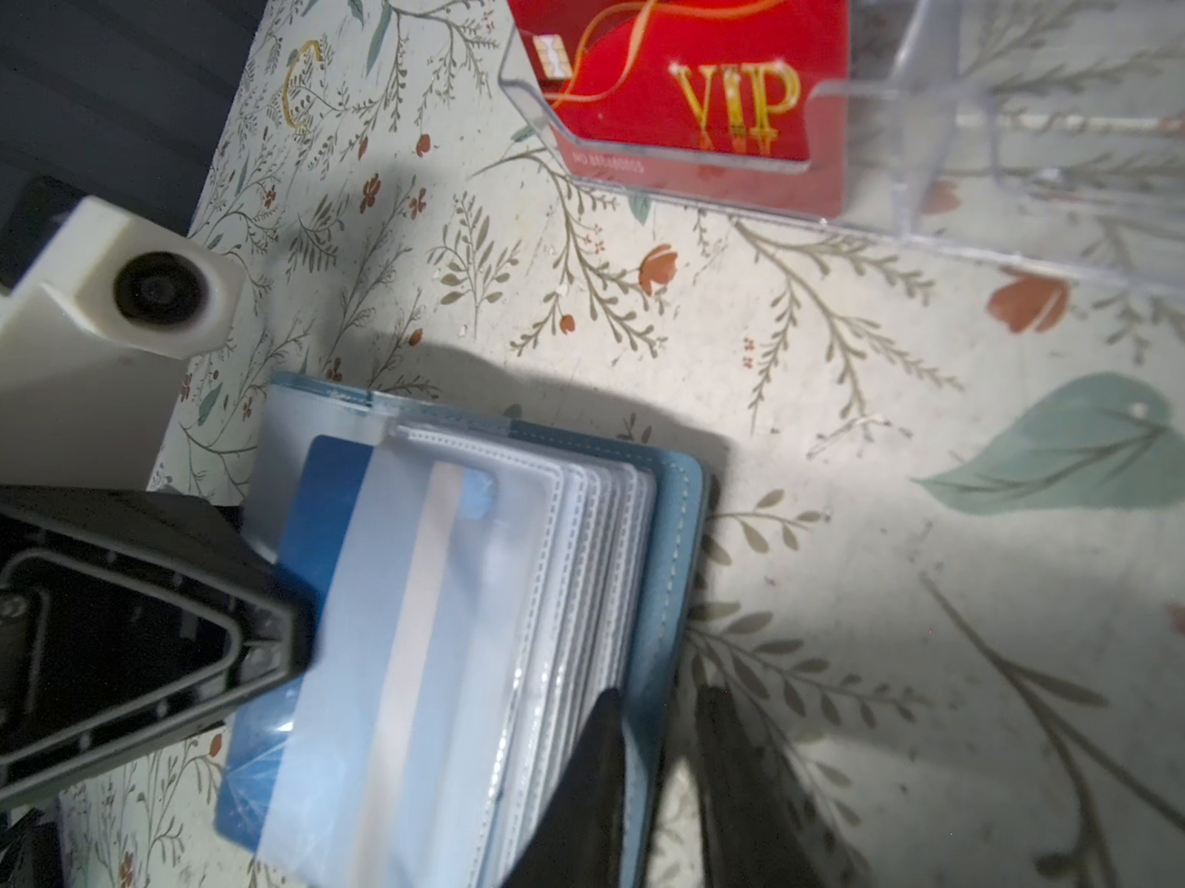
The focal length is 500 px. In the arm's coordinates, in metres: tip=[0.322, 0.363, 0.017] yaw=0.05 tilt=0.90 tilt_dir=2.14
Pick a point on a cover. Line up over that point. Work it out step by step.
Cover: pixel (675, 553)
Spot straight below the gripper: (660, 716)
Offset right in the picture ≈ 0.005 m
Offset up in the picture ≈ 0.028 m
Picture right, in the arm's axes = (cos(yaw), sin(yaw)) = (cos(0.05), sin(0.05)) = (0.999, 0.050)
Picture up, in the arm's axes = (-sin(yaw), cos(yaw)) = (-0.050, 0.999)
Move = offset right × picture right + offset up × picture up = 0.005 × (0.999, 0.050) + 0.028 × (-0.050, 0.999) = (0.004, 0.028) m
Goal = tip + move = (0.322, 0.363) + (0.004, 0.028) = (0.326, 0.391) m
Length of the move = √(0.004² + 0.028²) = 0.028 m
Already lined up (within 0.02 m)? 0.028 ≥ 0.02, so no
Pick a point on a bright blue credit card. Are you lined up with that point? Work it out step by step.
Bright blue credit card: pixel (326, 522)
Spot straight below the gripper: (660, 716)
Offset right in the picture ≈ -0.074 m
Offset up in the picture ≈ 0.036 m
Picture right, in the arm's axes = (cos(yaw), sin(yaw)) = (cos(0.05), sin(0.05)) = (0.999, 0.050)
Picture up, in the arm's axes = (-sin(yaw), cos(yaw)) = (-0.050, 0.999)
Move = offset right × picture right + offset up × picture up = -0.074 × (0.999, 0.050) + 0.036 × (-0.050, 0.999) = (-0.076, 0.032) m
Goal = tip + move = (0.322, 0.363) + (-0.076, 0.032) = (0.246, 0.395) m
Length of the move = √((-0.076)² + 0.032²) = 0.082 m
Lined up (within 0.02 m)? 0.082 ≥ 0.02, so no
